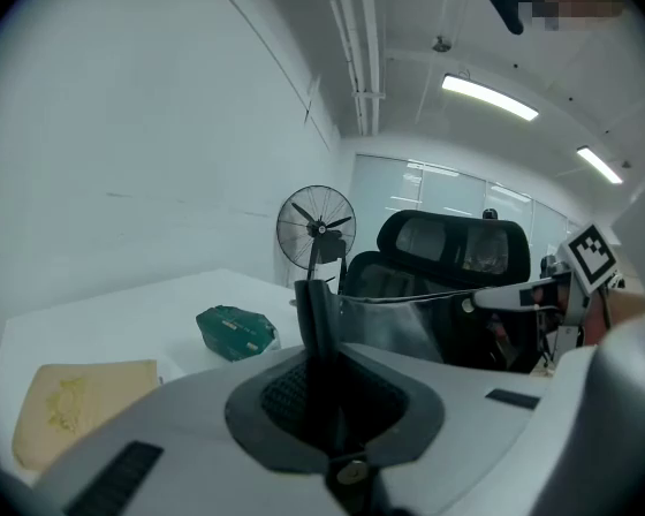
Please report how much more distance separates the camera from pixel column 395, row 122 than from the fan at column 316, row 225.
0.70 meters
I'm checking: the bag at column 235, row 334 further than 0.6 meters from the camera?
no
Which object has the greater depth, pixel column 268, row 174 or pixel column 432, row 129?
pixel column 432, row 129
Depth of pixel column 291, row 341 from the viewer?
0.42 meters
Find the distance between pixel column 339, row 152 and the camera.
2.66 meters
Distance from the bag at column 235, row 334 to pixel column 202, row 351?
0.14 meters
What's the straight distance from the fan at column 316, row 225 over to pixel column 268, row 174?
0.62 meters
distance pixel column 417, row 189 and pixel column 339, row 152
1.43 meters
